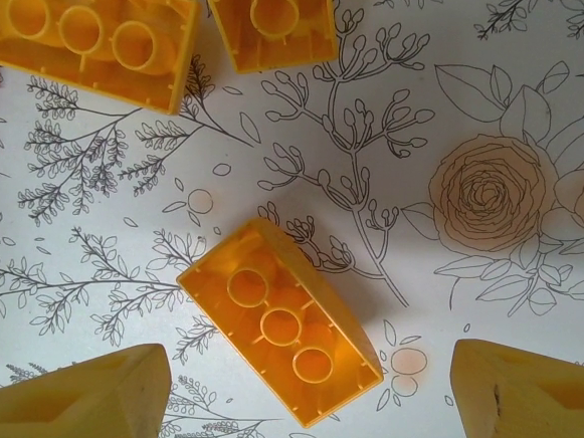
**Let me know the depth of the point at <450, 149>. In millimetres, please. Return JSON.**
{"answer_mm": 124}

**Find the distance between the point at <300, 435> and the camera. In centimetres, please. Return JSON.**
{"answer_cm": 15.4}

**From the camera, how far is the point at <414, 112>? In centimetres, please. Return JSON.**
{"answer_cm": 12.3}

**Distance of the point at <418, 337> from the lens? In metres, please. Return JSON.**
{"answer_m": 0.139}

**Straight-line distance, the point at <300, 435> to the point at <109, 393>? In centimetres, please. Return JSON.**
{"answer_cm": 10.6}

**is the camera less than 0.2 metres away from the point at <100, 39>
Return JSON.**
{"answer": true}

